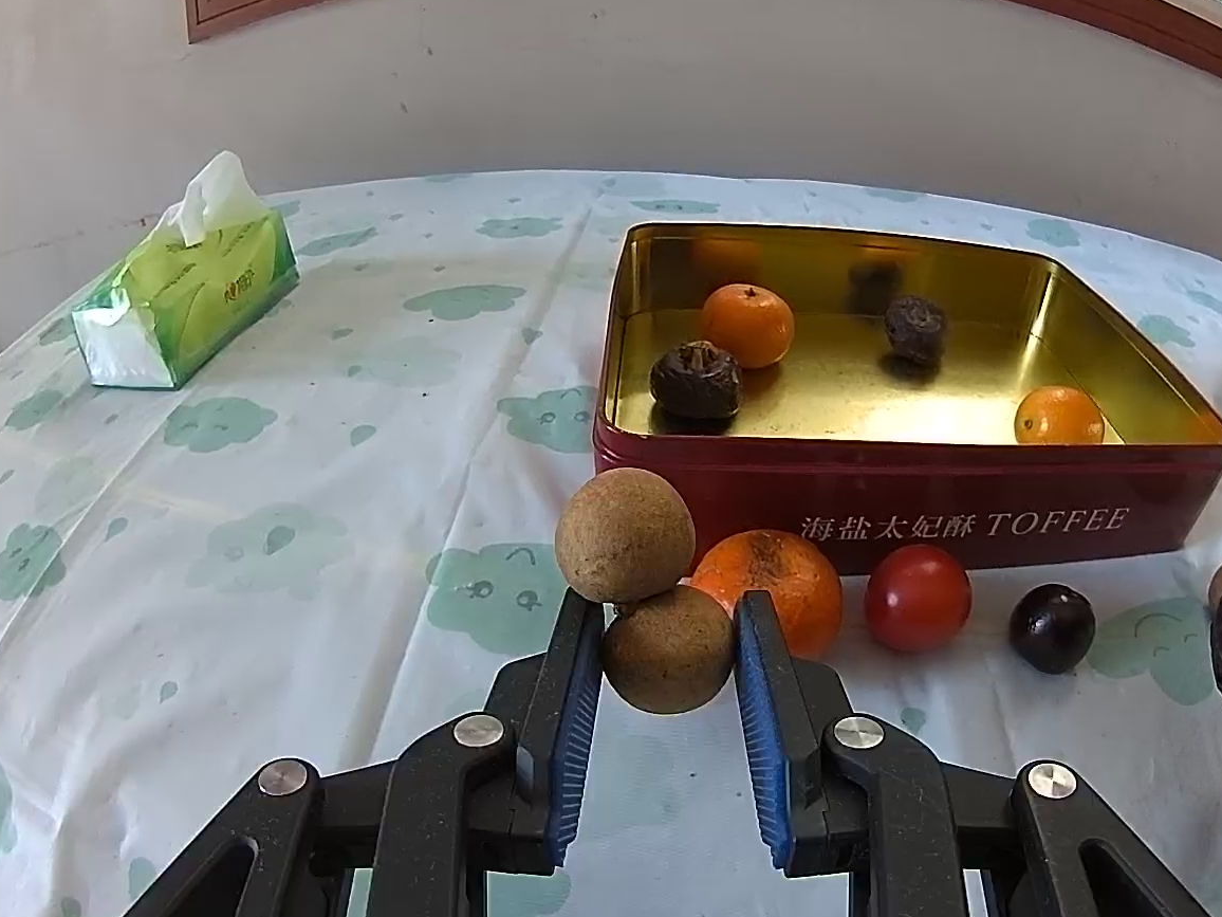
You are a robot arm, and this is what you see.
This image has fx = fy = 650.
To move the round tan-brown fruit located at (667,648) onto the spot of the small dark purple fruit located at (1052,627) by the shortest path, which way does it go in the image, right or left? Right
If the photo were rotated 360 degrees, which side would the red tomato-like fruit located at (918,598) end up on, left or right? Right
Would moving the round tan-brown fruit located at (667,648) a bit to the left, as the camera sees it, bring it sideways closer to the small dark purple fruit located at (1052,627)? No
